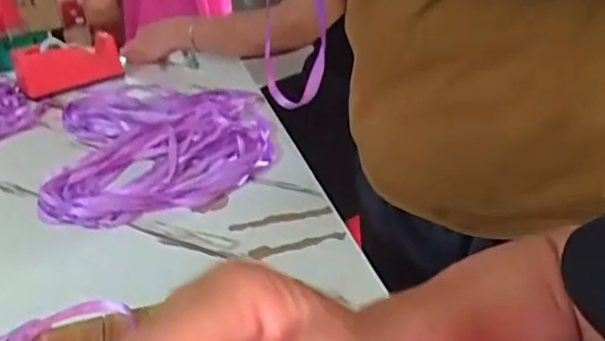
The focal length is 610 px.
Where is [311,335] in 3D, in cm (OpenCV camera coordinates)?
(0.3, 5.3, 19.3)

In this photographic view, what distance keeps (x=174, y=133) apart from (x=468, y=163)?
1.227 ft

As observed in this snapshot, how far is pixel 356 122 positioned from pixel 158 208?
0.22 m

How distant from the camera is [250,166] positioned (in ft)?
2.23

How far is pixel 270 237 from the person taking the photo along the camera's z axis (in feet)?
1.87

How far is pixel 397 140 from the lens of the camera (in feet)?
1.70

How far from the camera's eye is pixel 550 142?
0.44m

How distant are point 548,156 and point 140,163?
0.45m

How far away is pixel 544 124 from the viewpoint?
43.6 cm

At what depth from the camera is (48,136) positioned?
80.3 cm

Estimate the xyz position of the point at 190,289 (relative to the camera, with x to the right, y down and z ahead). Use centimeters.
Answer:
(-3.4, 3.6, 18.5)

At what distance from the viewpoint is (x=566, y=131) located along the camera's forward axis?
43.0 centimetres

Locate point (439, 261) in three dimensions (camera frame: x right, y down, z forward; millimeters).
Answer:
(135, 89, 594)

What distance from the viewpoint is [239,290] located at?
19.3 cm

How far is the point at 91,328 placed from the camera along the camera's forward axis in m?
0.41

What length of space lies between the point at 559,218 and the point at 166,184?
1.304 feet

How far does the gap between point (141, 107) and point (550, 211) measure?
0.58 m

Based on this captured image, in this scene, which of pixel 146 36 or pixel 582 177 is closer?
pixel 582 177

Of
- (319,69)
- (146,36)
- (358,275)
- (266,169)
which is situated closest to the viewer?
(319,69)

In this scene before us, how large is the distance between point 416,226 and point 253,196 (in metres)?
0.17

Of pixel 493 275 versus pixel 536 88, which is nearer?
pixel 493 275

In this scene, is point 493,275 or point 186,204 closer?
point 493,275

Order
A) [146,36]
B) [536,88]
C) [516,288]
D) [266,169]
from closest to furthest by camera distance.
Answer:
[516,288] → [536,88] → [266,169] → [146,36]
